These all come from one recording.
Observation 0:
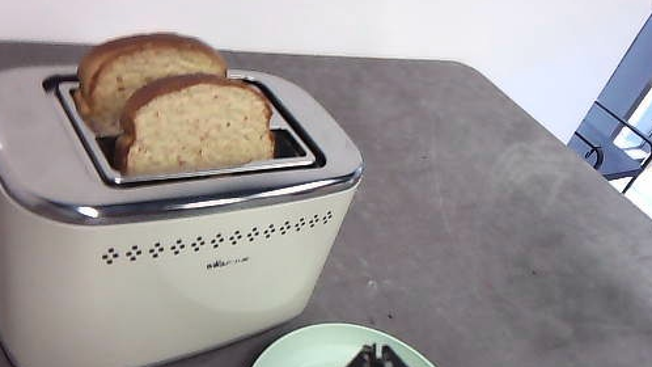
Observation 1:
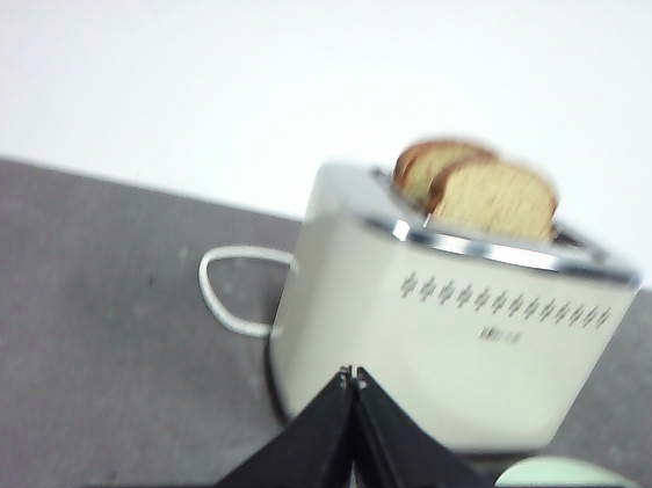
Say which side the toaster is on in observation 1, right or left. Right.
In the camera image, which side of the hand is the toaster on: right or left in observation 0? Left.
